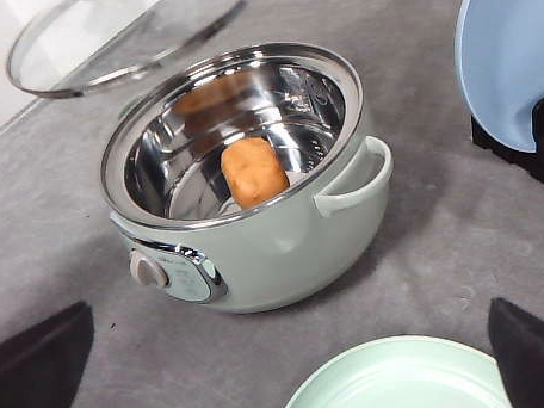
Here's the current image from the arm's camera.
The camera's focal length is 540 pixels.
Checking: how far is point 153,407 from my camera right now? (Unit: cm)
About 45.9 cm
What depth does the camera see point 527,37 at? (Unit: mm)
About 477 mm
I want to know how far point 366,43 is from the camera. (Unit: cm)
About 73.3 cm
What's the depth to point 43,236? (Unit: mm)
About 662 mm
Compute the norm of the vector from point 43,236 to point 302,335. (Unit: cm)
About 36.8 cm
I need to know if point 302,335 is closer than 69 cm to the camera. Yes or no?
Yes
